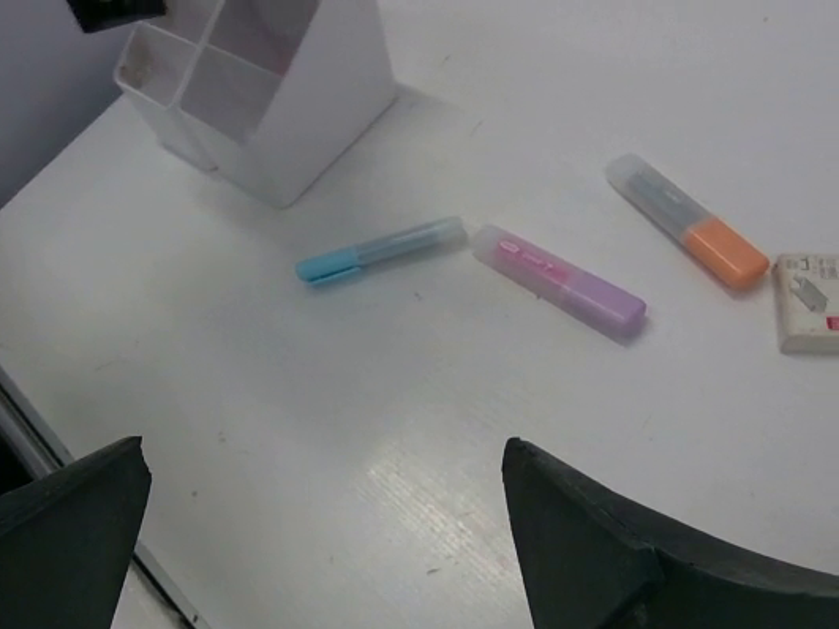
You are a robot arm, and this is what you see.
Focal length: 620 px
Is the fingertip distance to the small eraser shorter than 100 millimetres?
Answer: No.
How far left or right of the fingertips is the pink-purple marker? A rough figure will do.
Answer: Right by 140 millimetres.
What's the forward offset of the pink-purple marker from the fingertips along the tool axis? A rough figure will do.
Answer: 188 millimetres.
